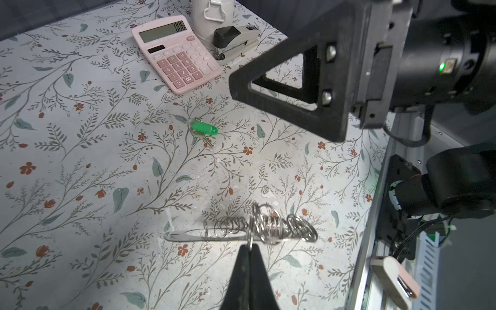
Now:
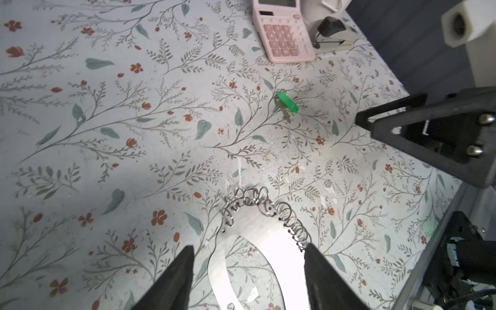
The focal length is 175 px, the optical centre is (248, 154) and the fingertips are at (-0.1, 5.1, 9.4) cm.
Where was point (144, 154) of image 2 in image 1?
[60, 256]
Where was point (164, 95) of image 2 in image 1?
[68, 183]
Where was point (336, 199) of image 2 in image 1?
[277, 201]
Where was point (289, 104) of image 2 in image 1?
[207, 129]
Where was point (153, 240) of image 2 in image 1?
out of view
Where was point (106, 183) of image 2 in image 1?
[24, 307]
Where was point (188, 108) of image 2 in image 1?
[98, 184]
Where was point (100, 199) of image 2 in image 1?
out of view
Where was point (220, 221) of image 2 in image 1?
[162, 282]
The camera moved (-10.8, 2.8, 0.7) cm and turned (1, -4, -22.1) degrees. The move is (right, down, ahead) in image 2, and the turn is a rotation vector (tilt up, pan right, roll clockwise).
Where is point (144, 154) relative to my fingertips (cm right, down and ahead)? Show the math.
Match in image 1: (60, 256)
Lens distortion: small
Without the rotation = (60, 256) rotated by (-1, 4, 22.1) degrees = (61, 181)
Shift in x = 61 - 144 = -83 px
Pixels from centre = 61 - 248 = -187 px
Depth = (focal length · move right - pixels from centre · move ahead) / shift = (175 · (-10.8) - (-187) · 0.7) / (-83) = (-1890 - (-130.9)) / (-83) = -1759.1 / (-83) = 21.2 cm
Right of the camera = (x - centre x) · depth / focal length = (144 - 248) · 21.2 / 175 = -12.6 cm
Down from the camera = (y - centre y) · depth / focal length = (154 - 154) · 21.2 / 175 = 0.0 cm
Offset = (right, down, depth) - fingertips = (-12.6, 0.0, 21.2) - (-0.1, 5.1, 9.4) = (-12.5, -5.1, 11.8) cm
If I closed now, would that point be between the fingertips? no
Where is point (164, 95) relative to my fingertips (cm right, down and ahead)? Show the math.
Match in image 1: (68, 183)
Lens distortion: small
Without the rotation = (68, 183) rotated by (-1, 4, 22.1) degrees = (93, 121)
Shift in x = 93 - 164 = -71 px
Pixels from centre = 93 - 248 = -155 px
Depth = (focal length · move right - pixels from centre · move ahead) / shift = (175 · (-10.8) - (-155) · 0.7) / (-71) = (-1890 - (-108.5)) / (-71) = -1781.5 / (-71) = 25.1 cm
Right of the camera ≈ -12.0 cm
Down from the camera ≈ -8.0 cm
Offset = (right, down, depth) - fingertips = (-12.0, -8.0, 25.1) - (-0.1, 5.1, 9.4) = (-11.9, -13.1, 15.7) cm
If I closed now, would that point be between the fingertips? no
